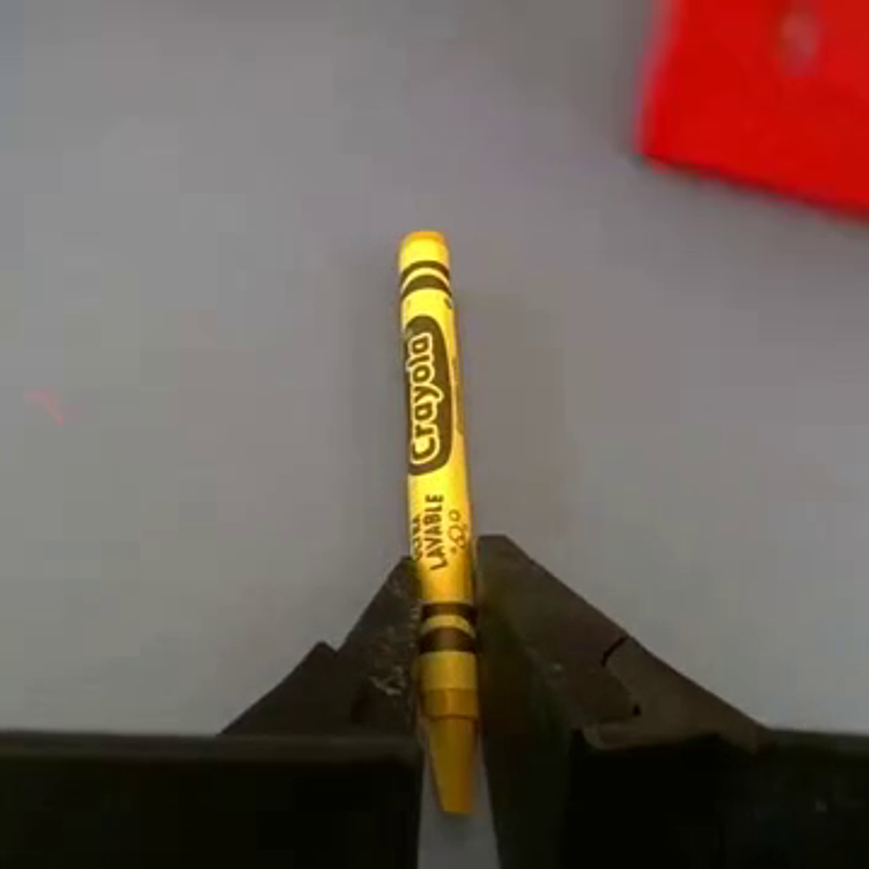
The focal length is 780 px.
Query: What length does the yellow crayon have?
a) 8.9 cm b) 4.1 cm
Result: a
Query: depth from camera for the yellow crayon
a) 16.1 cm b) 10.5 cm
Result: b
